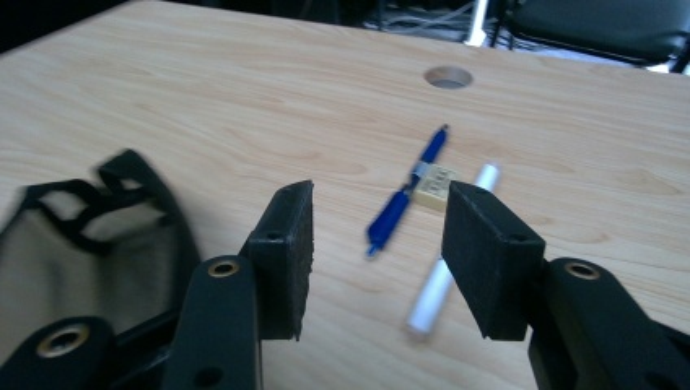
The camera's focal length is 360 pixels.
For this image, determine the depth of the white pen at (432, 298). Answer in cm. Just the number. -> 19.0
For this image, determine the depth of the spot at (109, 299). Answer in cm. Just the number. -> 21.0
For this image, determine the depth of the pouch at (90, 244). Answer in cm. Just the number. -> 22.5
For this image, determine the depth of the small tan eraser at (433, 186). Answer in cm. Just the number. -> 24.4
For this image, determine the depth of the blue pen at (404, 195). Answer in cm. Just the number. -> 24.4
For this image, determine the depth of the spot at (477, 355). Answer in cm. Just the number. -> 17.9
